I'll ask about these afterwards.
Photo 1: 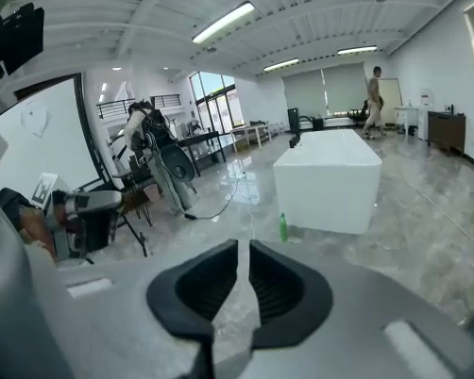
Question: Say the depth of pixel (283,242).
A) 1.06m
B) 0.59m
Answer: A)

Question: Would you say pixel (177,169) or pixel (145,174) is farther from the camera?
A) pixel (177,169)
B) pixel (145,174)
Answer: B)

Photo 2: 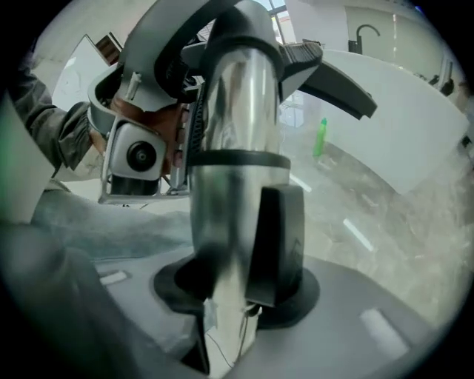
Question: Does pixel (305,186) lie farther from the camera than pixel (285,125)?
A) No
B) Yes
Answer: A)

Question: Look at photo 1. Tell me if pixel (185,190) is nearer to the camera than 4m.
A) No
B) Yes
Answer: B)

